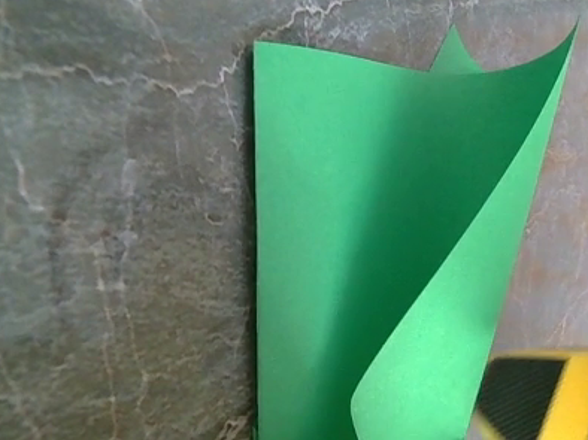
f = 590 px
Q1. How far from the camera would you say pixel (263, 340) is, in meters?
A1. 0.089

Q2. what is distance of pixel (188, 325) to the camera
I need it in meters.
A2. 0.079

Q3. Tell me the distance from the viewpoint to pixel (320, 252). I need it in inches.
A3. 3.6

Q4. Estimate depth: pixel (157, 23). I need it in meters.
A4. 0.070

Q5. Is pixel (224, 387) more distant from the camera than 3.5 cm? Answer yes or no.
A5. Yes

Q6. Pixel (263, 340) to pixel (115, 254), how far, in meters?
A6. 0.029

